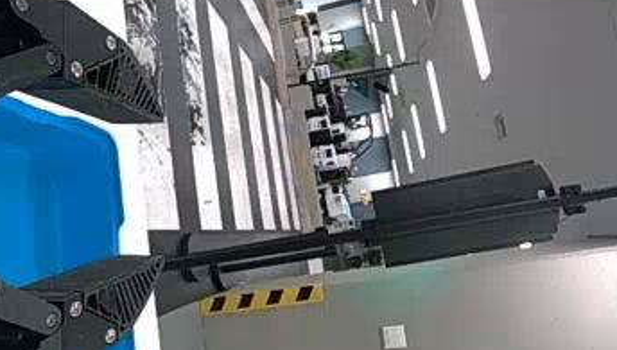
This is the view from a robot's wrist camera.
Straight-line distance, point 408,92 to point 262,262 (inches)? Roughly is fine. about 232 inches
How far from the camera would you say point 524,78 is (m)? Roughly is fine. about 3.61 metres
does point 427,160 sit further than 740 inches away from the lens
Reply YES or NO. NO
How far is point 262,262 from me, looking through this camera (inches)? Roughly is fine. about 112 inches
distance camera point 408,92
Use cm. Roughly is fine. about 780 centimetres
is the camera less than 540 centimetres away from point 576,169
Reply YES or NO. YES
